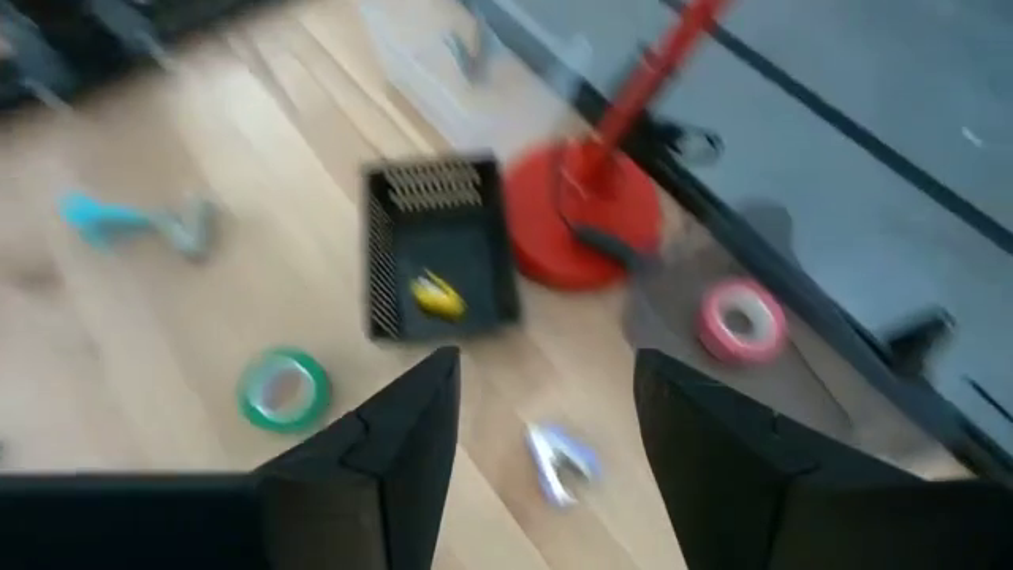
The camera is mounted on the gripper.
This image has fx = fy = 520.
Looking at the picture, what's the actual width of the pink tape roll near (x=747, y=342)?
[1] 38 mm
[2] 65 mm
2
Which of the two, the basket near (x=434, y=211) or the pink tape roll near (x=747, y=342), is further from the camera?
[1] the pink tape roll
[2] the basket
2
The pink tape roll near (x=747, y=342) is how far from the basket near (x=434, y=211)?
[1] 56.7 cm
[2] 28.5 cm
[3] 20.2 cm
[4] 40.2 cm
2
